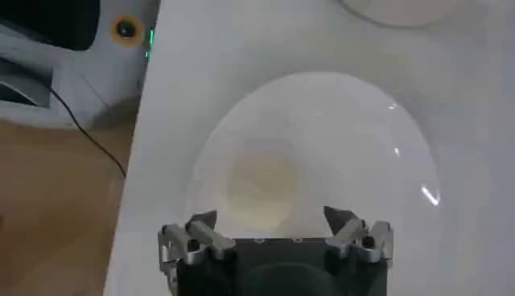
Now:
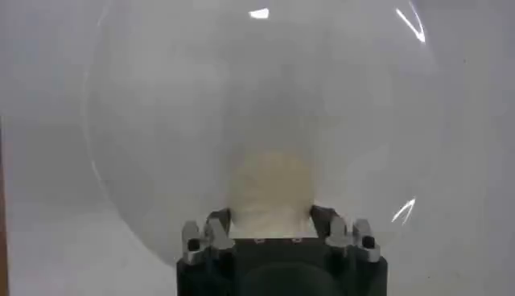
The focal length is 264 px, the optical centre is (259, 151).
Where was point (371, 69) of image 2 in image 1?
[391, 183]
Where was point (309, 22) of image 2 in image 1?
[350, 143]
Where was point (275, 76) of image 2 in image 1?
[319, 179]
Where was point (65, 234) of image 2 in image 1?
[148, 275]
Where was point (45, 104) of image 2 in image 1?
[156, 178]
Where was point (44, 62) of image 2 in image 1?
[163, 149]
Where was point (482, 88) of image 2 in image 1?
[475, 206]
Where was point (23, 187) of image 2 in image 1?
[128, 236]
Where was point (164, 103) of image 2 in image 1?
[238, 189]
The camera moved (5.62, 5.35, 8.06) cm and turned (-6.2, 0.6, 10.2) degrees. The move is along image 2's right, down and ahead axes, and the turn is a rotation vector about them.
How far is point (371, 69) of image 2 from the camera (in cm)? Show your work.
Same point in image 1: (391, 183)
Lens distortion: small
With the camera's turn undone = (391, 183) rotated by (6.2, -0.6, -10.2) degrees = (388, 131)
Parallax in y = 131 − 69 = 62 px
Pixels from centre = 131 − 151 = -20 px
Depth = (focal length × move down − pixels from centre × move ahead) / parallax = (264 × 5.35 − (-20) × 8.06) / 62 = (1412.4 − (-161.2)) / 62 = 1573.6 / 62 = 25.4 cm
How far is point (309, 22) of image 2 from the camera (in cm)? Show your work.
Same point in image 1: (350, 143)
Lens distortion: small
With the camera's turn undone = (350, 143) rotated by (6.2, -0.6, -10.2) degrees = (343, 98)
Parallax in y = 98 − 22 = 76 px
Pixels from centre = 98 − 151 = -53 px
Depth = (focal length × move down − pixels from centre × move ahead) / parallax = (264 × 5.35 − (-53) × 8.06) / 76 = (1412.4 − (-427.18)) / 76 = 1839.58 / 76 = 24.2 cm
